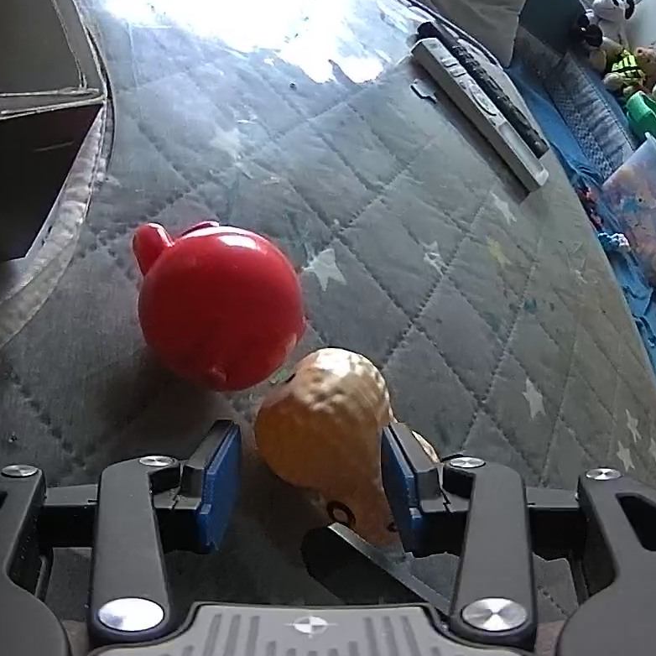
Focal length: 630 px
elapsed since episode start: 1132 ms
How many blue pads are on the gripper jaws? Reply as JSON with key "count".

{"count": 2}

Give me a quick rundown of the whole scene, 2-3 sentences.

A gripper with blue-padded jaws is over a grey quilted surface with a star pattern, with a tan bumpy toy between the jaws and a shiny red round object just beyond. Two long remote-like objects lie further back near a bright patch of light. Soft toys and a clear container are off to the right, and an open compartment is at the left edge.

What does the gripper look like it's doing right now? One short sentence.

It seems to be reaching in to grasp the tan, bumpy toy between its jaws.

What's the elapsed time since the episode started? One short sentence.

The elapsed time is 1132 ms.

From this vantage point, how far off is the tan peanut-shaped toy at (326, 435)? Use centimetres.

17.7

Give me the width of the red round toy at (220, 308), please. Use centimetres.

4.9

